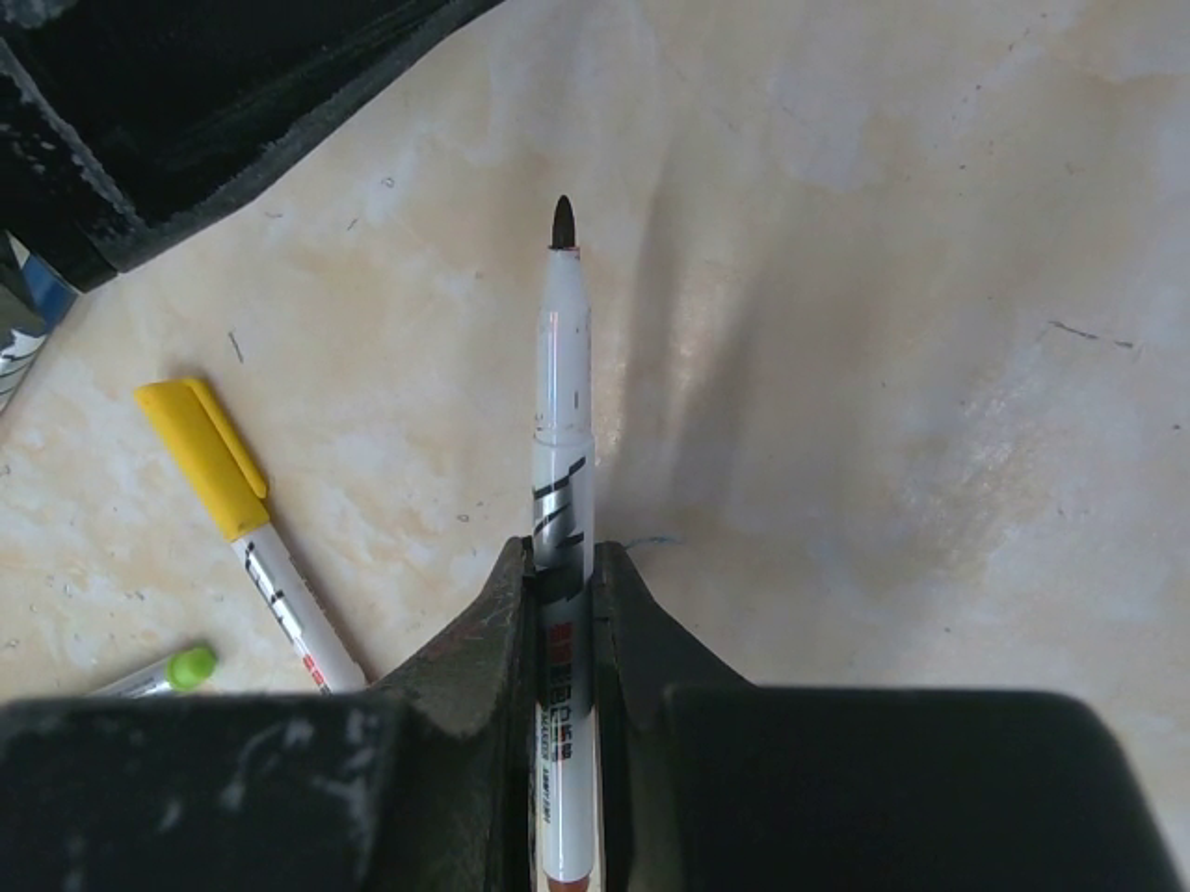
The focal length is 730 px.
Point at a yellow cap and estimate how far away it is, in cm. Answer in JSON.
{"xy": [199, 437], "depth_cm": 16.8}
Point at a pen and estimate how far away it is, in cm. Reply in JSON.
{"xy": [564, 445], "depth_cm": 11.2}
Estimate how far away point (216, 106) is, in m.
0.073
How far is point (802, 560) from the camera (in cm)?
14.0
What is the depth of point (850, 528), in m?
0.135
